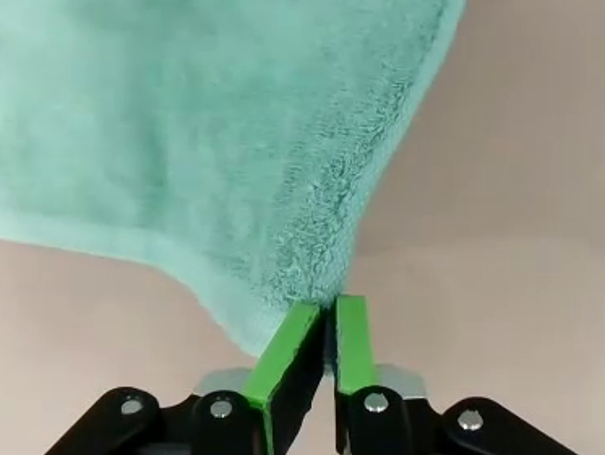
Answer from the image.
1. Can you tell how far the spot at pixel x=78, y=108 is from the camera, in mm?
The spot at pixel x=78, y=108 sits 297 mm from the camera.
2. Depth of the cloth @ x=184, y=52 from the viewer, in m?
The estimated depth of the cloth @ x=184, y=52 from the camera is 0.279 m.
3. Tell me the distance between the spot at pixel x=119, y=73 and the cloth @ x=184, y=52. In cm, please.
The direct distance between the spot at pixel x=119, y=73 and the cloth @ x=184, y=52 works out to 3.8 cm.
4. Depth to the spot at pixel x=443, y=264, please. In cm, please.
The spot at pixel x=443, y=264 appears at a camera distance of 28.1 cm.
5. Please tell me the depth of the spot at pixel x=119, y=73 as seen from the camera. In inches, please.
The camera is separated from the spot at pixel x=119, y=73 by 11.4 in.
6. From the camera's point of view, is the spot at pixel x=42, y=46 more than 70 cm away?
No
